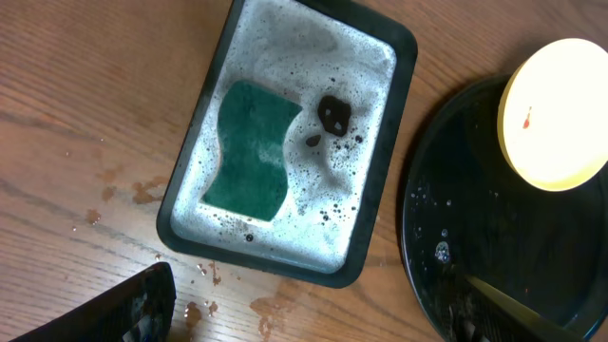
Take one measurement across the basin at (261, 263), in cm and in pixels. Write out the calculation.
Actual size ~ 20.2 cm
Edges: (195, 108), (390, 158)
Size in the image = sqrt((390 - 195)**2 + (158 - 108)**2) = 201 px
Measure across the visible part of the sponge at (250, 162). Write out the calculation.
Actual size ~ 11.6 cm
Edges: (241, 214), (264, 90)
Size in the image = sqrt((264 - 241)**2 + (214 - 90)**2) = 126 px
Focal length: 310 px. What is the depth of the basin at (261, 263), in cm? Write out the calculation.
Depth = focal length * actual size / size in the image = 310 * 20.2 / 201 = 31.2 cm
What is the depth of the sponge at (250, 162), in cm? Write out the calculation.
Depth = focal length * actual size / size in the image = 310 * 11.6 / 126 = 28.5 cm
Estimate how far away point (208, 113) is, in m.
0.283
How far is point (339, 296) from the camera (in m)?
0.326
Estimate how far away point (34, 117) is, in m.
0.257
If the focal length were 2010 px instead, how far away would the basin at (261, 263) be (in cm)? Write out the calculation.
Depth = focal length * actual size / size in the image = 2010 * 20.2 / 201 = 202.0 cm
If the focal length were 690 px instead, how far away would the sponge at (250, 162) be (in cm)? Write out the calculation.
Depth = focal length * actual size / size in the image = 690 * 11.6 / 126 = 63.5 cm
